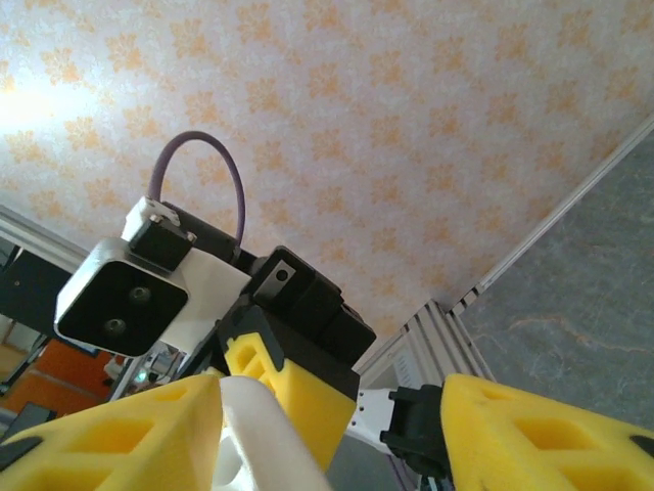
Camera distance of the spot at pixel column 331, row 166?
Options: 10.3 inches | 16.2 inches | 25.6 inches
25.6 inches
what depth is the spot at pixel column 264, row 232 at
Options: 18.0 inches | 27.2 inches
27.2 inches
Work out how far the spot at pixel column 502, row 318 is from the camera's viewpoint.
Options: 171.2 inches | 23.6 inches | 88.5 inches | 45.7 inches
23.6 inches
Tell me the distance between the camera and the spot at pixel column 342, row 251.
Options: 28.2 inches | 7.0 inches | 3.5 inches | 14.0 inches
28.2 inches
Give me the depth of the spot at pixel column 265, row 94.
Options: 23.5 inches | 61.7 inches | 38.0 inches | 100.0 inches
23.5 inches
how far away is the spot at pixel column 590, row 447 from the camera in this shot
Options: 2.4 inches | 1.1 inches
2.4 inches
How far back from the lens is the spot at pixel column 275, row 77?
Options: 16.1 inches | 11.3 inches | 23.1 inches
23.1 inches
